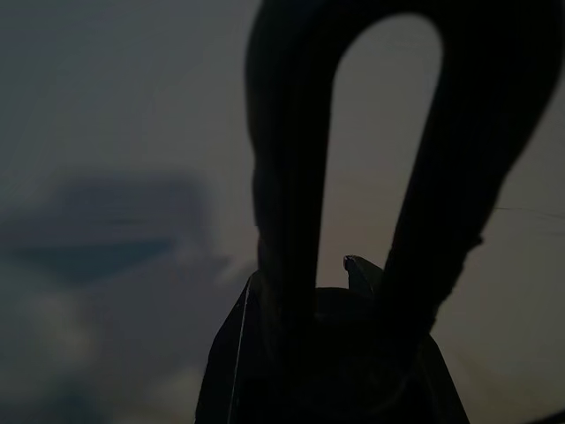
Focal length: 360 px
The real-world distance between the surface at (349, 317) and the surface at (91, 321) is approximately 22 cm.
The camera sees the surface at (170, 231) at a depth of 20 cm.
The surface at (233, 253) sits 21 cm from the camera.
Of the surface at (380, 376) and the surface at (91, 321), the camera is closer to the surface at (380, 376).
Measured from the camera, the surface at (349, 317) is 7 cm away.
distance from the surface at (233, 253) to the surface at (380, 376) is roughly 15 cm
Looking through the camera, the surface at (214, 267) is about 21 cm away.
